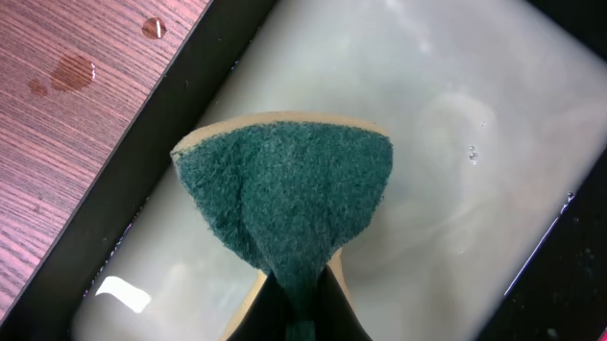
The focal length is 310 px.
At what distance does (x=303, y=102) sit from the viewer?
0.146 m

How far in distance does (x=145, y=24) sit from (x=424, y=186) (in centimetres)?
15.1

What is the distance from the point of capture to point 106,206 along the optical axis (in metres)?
0.116

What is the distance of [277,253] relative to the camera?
0.251 feet

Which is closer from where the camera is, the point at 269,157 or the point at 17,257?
the point at 269,157

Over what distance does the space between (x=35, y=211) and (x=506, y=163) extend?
225mm

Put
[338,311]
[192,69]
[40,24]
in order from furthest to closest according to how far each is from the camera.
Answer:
1. [40,24]
2. [192,69]
3. [338,311]

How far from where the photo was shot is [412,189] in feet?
0.494

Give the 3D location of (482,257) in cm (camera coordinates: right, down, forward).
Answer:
(8.9, 4.3, 15.3)

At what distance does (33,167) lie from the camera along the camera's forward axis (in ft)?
0.462

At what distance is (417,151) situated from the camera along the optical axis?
150 mm

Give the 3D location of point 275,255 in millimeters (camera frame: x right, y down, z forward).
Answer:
(-7, 21, 77)

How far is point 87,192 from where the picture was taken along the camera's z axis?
102 mm

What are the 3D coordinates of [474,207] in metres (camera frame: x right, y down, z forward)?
(0.084, 0.018, 0.152)

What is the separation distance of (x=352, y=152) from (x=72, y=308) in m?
0.151

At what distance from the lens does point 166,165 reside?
14.1 centimetres

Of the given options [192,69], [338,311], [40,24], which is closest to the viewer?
[338,311]

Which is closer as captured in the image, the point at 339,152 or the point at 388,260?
the point at 339,152

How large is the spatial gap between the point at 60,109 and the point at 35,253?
0.068 metres

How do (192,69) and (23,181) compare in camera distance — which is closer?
(192,69)

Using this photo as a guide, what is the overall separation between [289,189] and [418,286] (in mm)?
111

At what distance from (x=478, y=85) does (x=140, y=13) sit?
0.162 metres

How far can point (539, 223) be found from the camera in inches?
6.03
